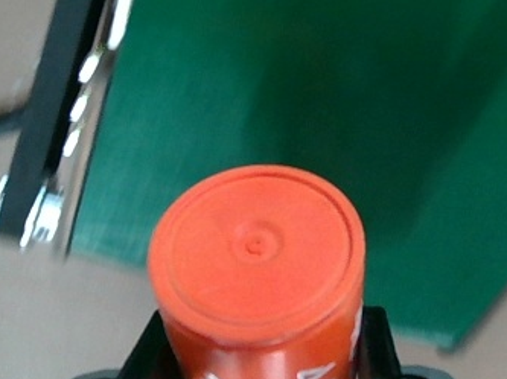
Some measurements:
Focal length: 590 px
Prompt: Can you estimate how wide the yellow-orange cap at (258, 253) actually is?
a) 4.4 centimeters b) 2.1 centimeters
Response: a) 4.4 centimeters

